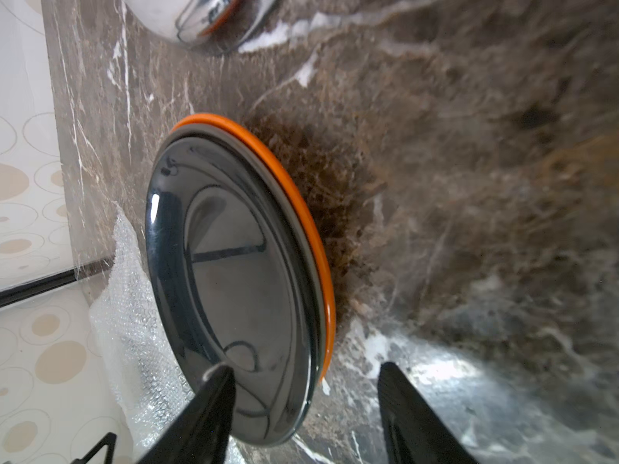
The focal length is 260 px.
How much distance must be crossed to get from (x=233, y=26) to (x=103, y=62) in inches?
7.26

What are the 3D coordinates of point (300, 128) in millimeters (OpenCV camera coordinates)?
(-4, -40, 108)

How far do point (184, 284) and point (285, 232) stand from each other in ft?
0.387

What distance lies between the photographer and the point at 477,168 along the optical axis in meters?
0.074

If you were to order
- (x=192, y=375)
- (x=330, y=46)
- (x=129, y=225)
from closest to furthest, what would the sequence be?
(x=330, y=46)
(x=192, y=375)
(x=129, y=225)

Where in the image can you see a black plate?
(233, 265)

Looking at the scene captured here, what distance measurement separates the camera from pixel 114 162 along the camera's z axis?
0.270m

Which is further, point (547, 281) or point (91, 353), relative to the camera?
point (91, 353)

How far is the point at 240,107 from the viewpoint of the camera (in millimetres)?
127

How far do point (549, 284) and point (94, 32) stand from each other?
33.2cm

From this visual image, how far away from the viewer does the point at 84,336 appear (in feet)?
2.553

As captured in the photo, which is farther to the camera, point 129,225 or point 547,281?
point 129,225

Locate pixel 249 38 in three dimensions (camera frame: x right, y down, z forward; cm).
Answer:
(-2.6, -7.8, 11.1)

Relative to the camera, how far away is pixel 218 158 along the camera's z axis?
0.111 m

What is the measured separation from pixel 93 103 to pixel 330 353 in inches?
12.84

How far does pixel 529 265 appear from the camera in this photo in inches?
2.88

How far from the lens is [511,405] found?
0.087m

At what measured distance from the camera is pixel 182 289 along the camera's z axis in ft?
0.592
